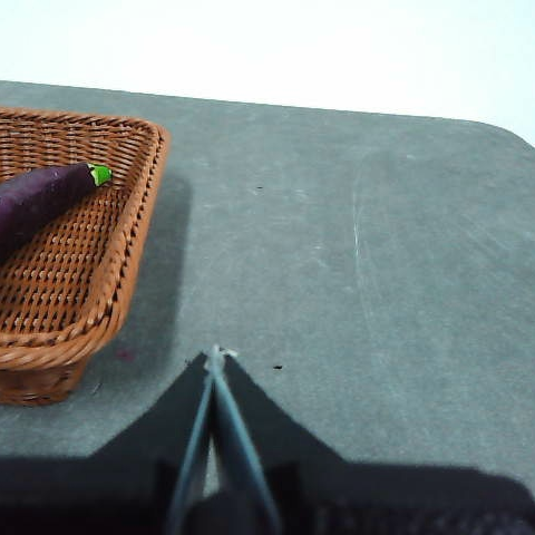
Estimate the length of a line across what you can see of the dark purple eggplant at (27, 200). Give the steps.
Physical span ~ 3.9 cm
Edge pixels: (11, 178), (46, 225)
Span in the image = sqrt((46 - 11)**2 + (225 - 178)**2) = 59 px
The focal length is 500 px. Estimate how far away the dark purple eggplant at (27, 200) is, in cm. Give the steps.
Distance = focal length * physical span / span in the image = 500 * 3.9 / 59 = 33.1 cm
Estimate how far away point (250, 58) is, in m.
0.678
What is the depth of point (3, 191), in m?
0.331
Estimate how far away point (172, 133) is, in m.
0.610
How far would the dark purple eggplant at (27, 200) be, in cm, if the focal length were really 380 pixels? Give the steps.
Distance = focal length * physical span / span in the image = 380 * 3.9 / 59 = 25.1 cm
